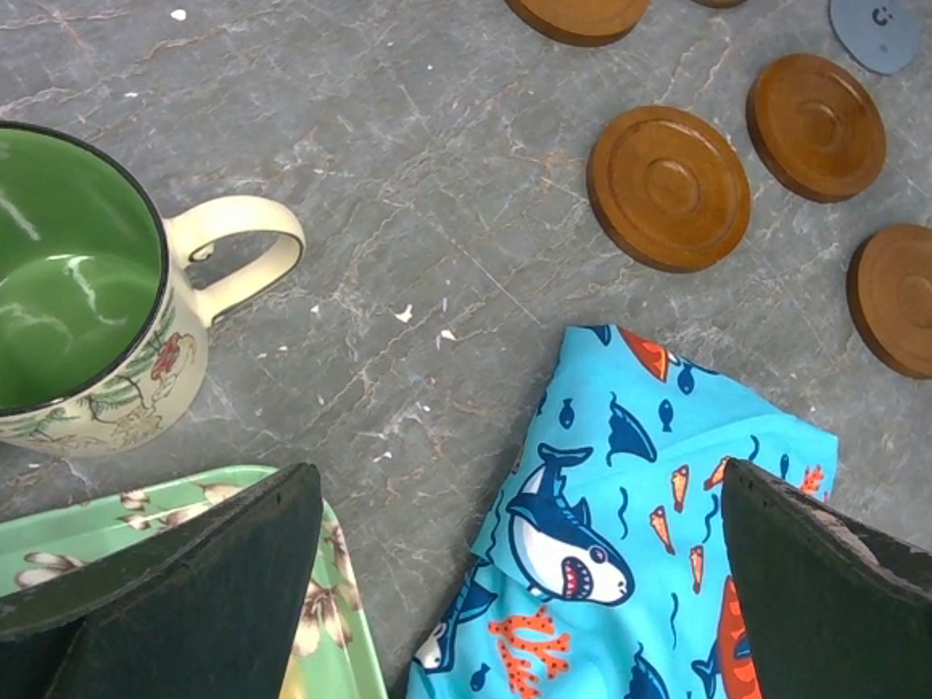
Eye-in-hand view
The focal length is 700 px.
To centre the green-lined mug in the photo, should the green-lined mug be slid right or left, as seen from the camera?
right
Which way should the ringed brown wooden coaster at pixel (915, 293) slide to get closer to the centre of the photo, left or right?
left
